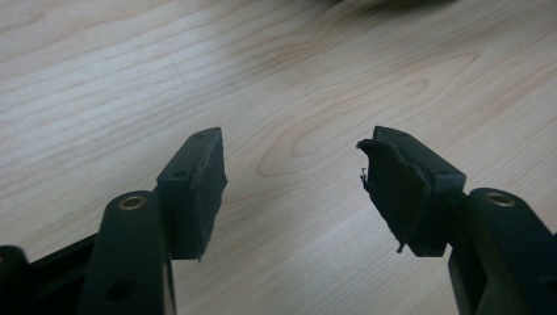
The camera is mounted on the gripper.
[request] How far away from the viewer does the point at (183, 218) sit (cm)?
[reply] approx. 7.8 centimetres
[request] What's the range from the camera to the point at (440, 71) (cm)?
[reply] approx. 19.0 centimetres
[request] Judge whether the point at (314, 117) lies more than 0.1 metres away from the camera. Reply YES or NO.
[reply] YES
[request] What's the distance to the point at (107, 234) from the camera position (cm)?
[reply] approx. 6.4 centimetres
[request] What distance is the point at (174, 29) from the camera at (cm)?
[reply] approx. 16.2 centimetres
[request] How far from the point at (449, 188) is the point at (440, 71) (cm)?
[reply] approx. 14.7 centimetres
